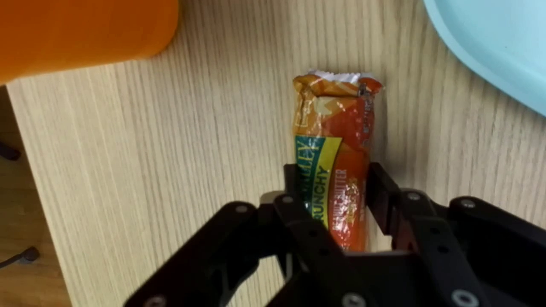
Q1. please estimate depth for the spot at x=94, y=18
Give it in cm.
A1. 11.9 centimetres

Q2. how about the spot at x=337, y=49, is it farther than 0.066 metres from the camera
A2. yes

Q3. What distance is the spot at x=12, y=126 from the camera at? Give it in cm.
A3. 126.1 centimetres

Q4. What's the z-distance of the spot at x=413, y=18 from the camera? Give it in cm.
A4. 15.3 centimetres

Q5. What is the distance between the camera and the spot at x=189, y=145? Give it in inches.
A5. 7.8 inches

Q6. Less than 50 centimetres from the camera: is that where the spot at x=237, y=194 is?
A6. yes

